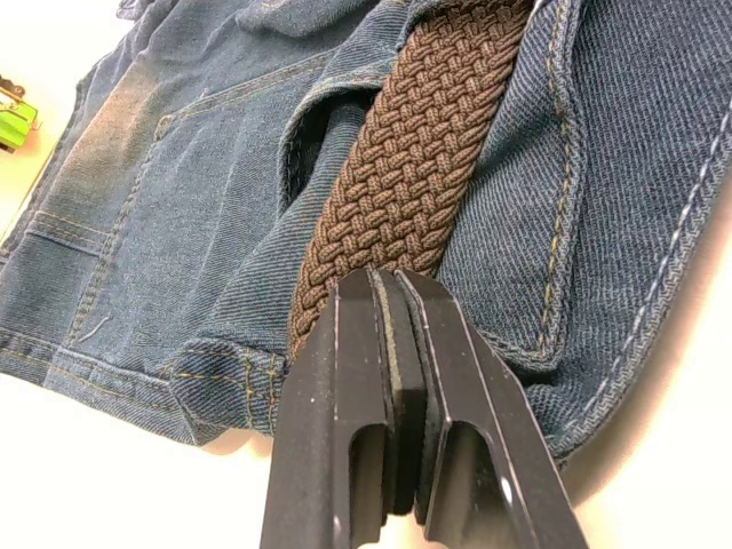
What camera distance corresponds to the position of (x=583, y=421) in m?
0.082

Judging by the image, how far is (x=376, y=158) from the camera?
0.315 feet

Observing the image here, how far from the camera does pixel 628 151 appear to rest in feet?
0.303

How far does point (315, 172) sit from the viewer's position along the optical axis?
110mm

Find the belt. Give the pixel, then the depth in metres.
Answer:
(400,172), 0.094 metres

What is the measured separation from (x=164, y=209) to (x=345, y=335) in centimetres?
15.2

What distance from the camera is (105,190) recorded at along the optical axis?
25.2 centimetres

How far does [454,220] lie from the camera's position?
3.72 inches

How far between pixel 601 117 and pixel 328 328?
0.255 ft

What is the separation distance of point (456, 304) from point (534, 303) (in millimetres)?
30

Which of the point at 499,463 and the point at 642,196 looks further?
the point at 642,196

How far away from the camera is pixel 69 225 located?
0.831ft

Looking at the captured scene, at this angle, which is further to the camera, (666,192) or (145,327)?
(145,327)

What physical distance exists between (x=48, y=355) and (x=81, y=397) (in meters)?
0.081

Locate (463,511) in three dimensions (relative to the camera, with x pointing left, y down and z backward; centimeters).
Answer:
(-1.3, 3.0, -5.6)

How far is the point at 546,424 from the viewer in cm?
8.4

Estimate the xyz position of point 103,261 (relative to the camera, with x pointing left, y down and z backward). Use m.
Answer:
(0.128, -0.006, -0.221)
